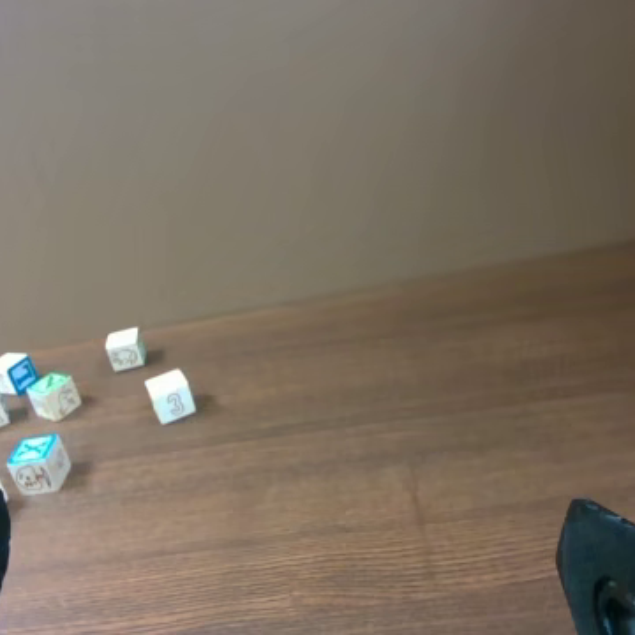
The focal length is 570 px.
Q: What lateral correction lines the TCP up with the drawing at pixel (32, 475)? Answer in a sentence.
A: The left/right displacement of the drawing at pixel (32, 475) relative to the tool tip is 0.180 m to the left.
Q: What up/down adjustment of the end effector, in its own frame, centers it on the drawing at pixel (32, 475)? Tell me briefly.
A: Move 0.199 m down.
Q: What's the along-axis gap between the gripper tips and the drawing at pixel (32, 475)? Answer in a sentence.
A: Moving straight along its axis, the tool tip reaches the level of the drawing at pixel (32, 475) after 0.247 m.
